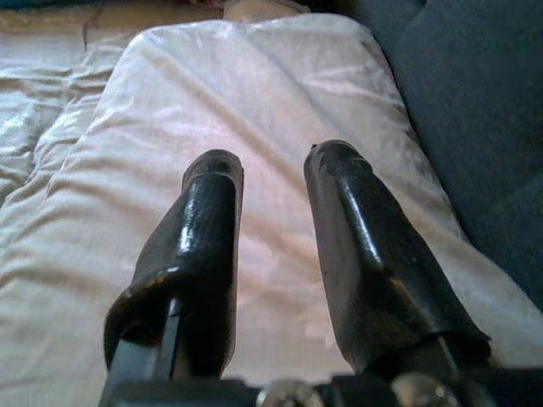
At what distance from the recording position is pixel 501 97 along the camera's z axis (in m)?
0.26

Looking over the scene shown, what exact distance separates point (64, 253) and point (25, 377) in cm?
7.6

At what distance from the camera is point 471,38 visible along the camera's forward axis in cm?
28.8

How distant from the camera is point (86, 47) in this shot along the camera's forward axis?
2.262 feet

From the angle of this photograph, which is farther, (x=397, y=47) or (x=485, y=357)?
(x=397, y=47)

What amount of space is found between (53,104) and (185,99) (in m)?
0.35

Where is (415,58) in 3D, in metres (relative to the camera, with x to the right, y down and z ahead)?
(0.167, -0.159, 0.382)

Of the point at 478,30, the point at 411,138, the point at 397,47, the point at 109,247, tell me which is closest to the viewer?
the point at 109,247

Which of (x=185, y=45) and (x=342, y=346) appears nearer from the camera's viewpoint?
(x=342, y=346)

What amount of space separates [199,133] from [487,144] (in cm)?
24.2

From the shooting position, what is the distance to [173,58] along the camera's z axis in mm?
417

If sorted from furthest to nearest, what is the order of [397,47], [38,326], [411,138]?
[397,47], [411,138], [38,326]

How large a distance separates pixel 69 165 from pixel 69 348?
0.547 ft

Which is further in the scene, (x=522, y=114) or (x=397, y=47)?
(x=397, y=47)

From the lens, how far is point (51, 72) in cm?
62.0

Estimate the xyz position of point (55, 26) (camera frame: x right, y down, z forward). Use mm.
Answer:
(-470, -381, 752)

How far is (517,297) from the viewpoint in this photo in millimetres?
207

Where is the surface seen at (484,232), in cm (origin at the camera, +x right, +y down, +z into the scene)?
(18.0, 2.8, 27.8)

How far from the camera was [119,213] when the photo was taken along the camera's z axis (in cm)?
24.3

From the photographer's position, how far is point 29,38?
28.20 inches

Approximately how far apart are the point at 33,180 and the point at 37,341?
13.40 inches

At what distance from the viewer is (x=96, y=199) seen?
25.5 centimetres

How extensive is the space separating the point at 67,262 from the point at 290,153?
0.593 feet
